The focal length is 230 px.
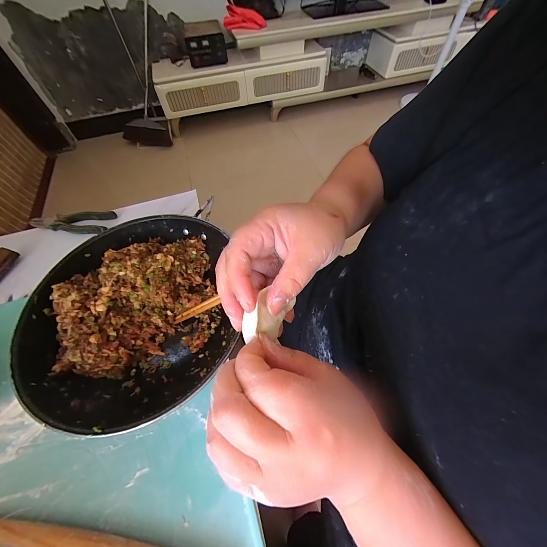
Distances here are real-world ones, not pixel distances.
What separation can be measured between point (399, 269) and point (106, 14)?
2.251 m

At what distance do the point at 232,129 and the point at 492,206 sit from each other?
2032 millimetres

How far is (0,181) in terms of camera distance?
1.269 meters

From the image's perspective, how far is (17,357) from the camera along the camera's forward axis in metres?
0.292

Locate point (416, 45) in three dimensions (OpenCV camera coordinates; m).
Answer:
(1.017, -1.617, 1.656)

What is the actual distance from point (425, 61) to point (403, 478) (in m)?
2.560

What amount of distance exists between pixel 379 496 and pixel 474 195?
197mm

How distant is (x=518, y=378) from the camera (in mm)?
126

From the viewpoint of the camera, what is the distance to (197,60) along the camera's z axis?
1.475 meters

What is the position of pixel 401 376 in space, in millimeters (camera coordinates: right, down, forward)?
(96, 78, 176)

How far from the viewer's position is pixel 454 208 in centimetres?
16.6

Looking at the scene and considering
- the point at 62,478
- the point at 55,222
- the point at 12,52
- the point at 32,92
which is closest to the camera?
the point at 62,478

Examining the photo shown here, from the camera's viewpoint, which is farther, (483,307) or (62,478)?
(62,478)

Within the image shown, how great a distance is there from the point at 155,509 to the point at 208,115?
6.794 feet

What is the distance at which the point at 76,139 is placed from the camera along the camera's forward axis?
6.009 feet

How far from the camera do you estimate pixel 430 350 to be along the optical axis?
0.160m

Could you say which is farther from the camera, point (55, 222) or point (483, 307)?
point (55, 222)

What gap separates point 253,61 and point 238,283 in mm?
1946

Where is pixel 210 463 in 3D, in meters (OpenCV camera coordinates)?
(-0.081, 0.244, 0.300)

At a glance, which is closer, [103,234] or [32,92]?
[103,234]

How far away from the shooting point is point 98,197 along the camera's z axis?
1.820 m

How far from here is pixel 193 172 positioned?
6.132ft

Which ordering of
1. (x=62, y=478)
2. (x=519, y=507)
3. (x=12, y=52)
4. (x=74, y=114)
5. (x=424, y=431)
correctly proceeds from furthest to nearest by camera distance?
(x=74, y=114) → (x=12, y=52) → (x=62, y=478) → (x=424, y=431) → (x=519, y=507)
